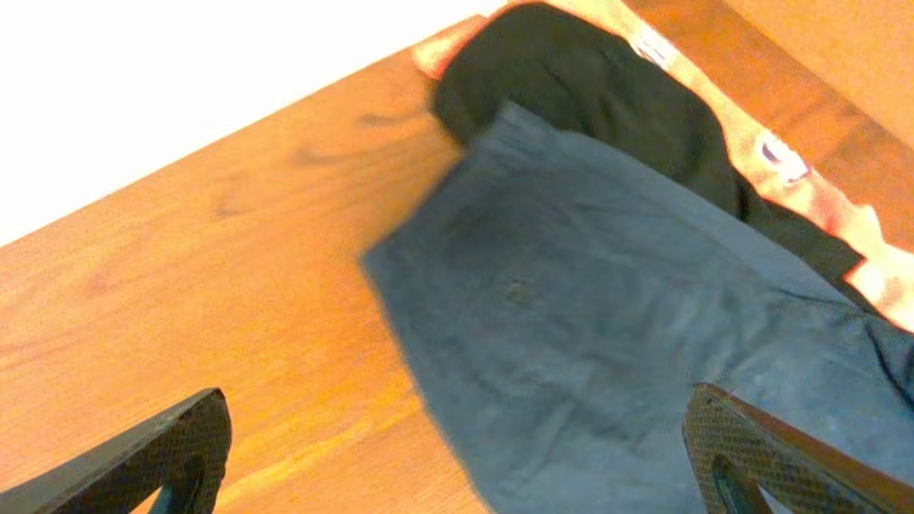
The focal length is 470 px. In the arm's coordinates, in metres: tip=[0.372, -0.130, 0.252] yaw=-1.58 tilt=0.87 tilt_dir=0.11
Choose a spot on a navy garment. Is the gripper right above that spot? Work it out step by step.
Navy garment: at (586, 294)
Going straight down, the gripper lands at: (503, 455)
Offset right in the image ~ 0.066 m
Offset up in the image ~ 0.111 m
Image right, in the arm's axes = (cos(yaw), sin(yaw)) = (cos(-1.58), sin(-1.58)) = (-0.009, -1.000)
Image up, in the arm's axes = (-sin(yaw), cos(yaw)) = (1.000, -0.009)
Move = offset right * image right + offset up * image up = 0.066 * (-0.009, -1.000) + 0.111 * (1.000, -0.009) = (0.110, -0.067) m
New position = tip + move = (0.372, -0.130) + (0.110, -0.067) = (0.482, -0.197) m
Distance to move = sqrt(0.110**2 + (-0.067)**2) = 0.129 m
Lined up (within 0.02 m)? 0.129 >= 0.02, so no
